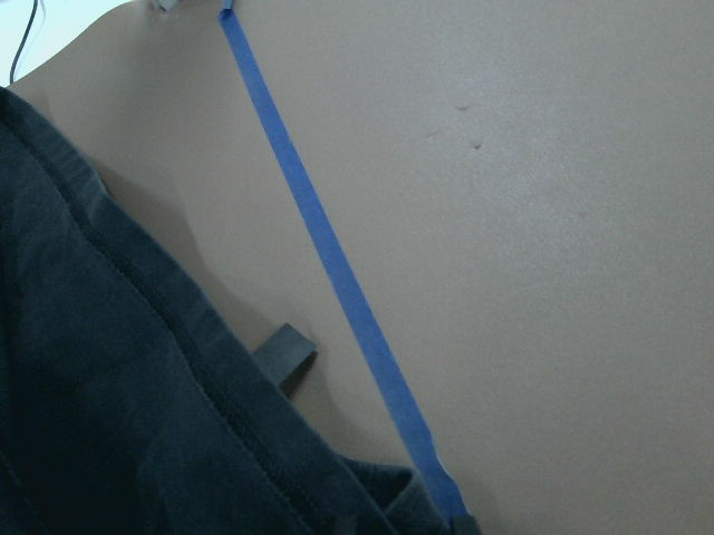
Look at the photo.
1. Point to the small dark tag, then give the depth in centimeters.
<285, 352>, 19.9 cm
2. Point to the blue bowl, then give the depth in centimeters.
not found
